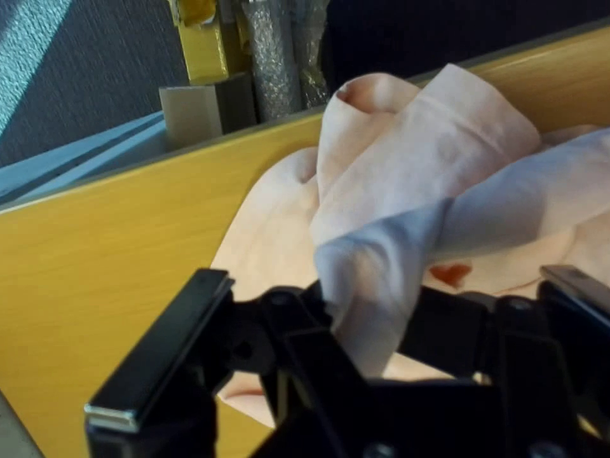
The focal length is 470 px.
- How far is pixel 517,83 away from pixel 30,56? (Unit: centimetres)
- 120.8 cm.
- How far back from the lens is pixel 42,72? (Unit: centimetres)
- 111.2 cm.
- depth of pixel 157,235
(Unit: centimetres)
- 32.5 cm.
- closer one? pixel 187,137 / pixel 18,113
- Pixel 187,137.
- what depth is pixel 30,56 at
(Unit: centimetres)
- 110.0 cm.
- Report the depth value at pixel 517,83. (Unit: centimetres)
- 24.8 cm.
